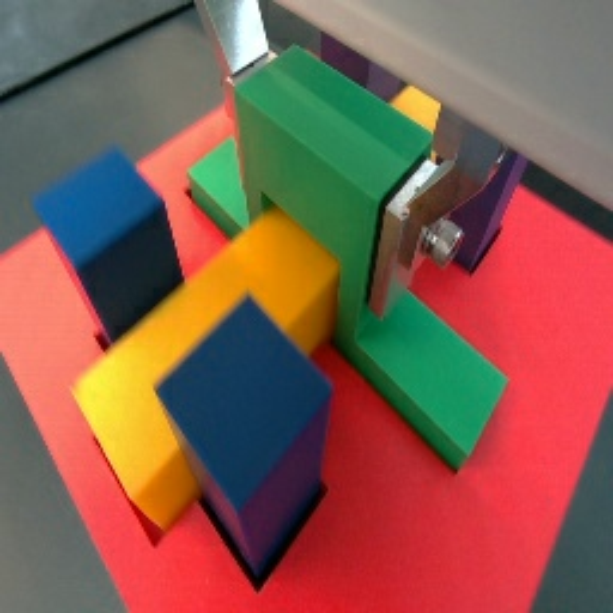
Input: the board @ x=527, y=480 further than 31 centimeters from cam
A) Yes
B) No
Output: B)
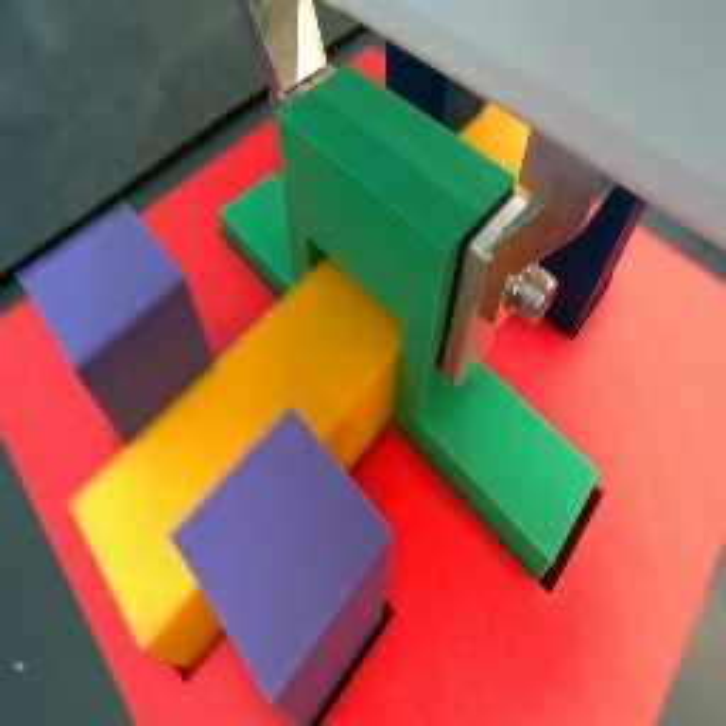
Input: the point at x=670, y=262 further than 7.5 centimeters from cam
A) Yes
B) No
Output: A)
